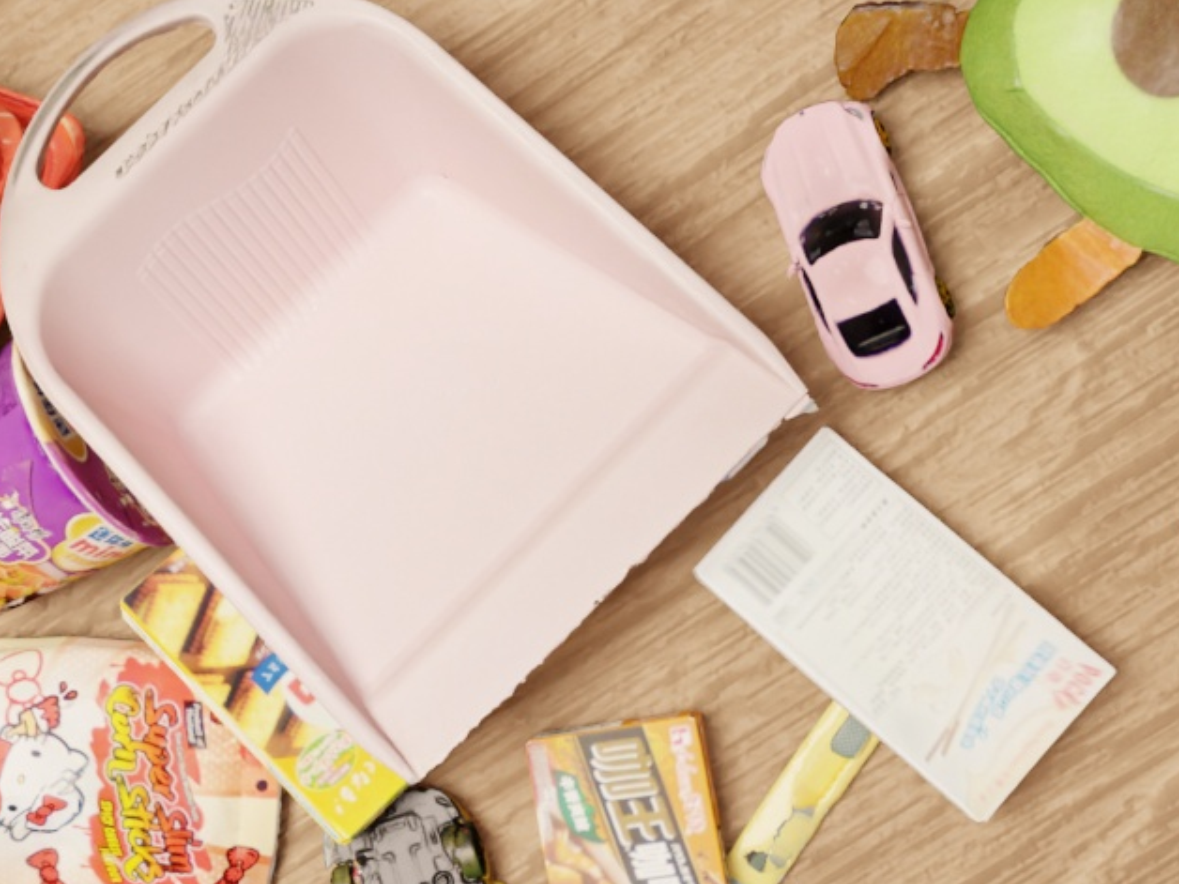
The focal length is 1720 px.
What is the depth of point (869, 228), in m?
0.70
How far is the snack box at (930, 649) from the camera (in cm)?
71.9
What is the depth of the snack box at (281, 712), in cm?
73.3
